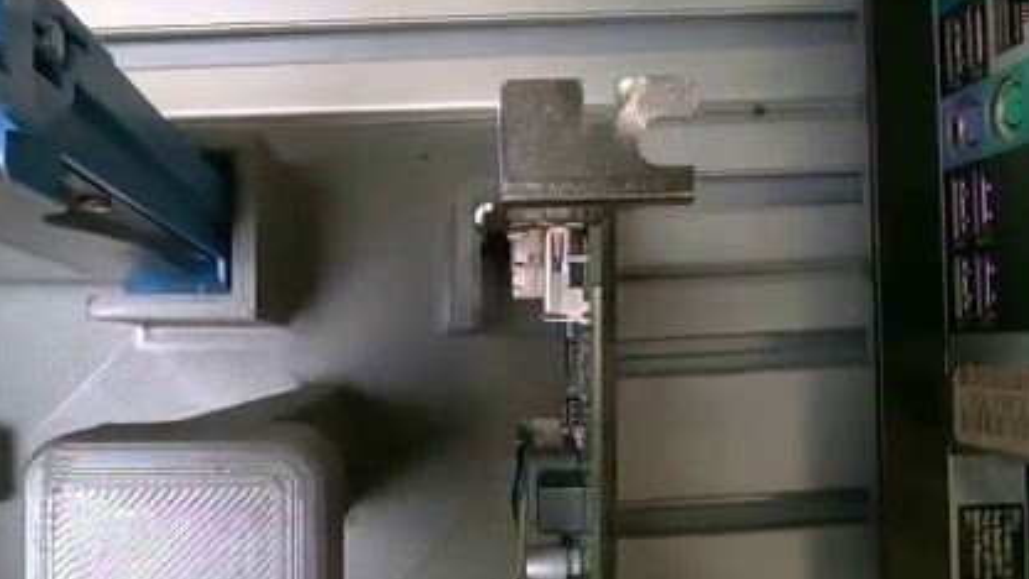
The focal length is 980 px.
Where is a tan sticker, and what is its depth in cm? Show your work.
Position in the image: (1007, 409)
Edges: (1009, 367), (1009, 454)
Span in the image = 454 - 367 = 87 px
Physical span ≈ 1.8 cm
Distance from the camera = focal length × physical span / span in the image = 980 × 1.8 / 87 = 20.3 cm
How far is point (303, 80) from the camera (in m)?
0.235
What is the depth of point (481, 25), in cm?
23.7
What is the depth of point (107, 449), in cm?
8.9
